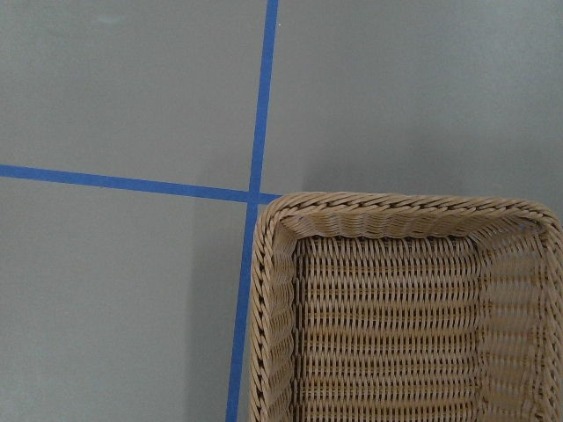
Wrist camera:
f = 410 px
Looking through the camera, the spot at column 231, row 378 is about 362 mm away.
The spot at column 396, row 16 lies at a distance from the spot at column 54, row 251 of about 379 mm.
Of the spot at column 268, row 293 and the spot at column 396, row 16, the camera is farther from the spot at column 396, row 16.
